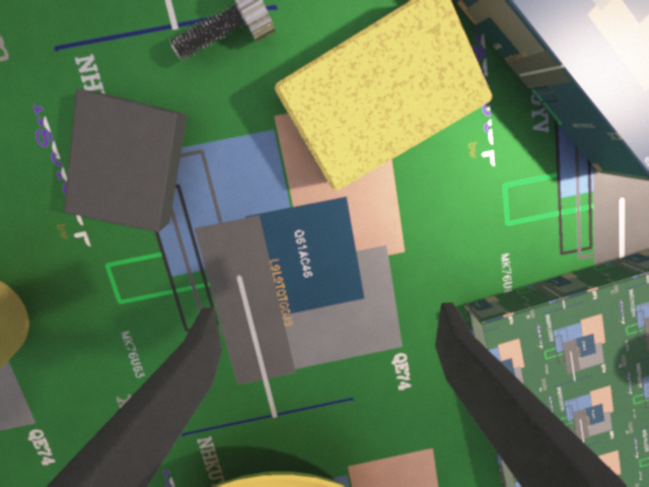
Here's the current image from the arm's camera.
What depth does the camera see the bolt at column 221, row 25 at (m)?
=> Somewhere near 0.207m.
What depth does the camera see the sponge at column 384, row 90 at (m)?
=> Somewhere near 0.204m.
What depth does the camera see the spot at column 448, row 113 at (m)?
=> Somewhere near 0.209m.
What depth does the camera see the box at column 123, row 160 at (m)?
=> Somewhere near 0.214m.
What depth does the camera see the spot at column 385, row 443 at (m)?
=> Somewhere near 0.299m.
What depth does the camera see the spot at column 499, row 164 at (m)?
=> Somewhere near 0.254m.
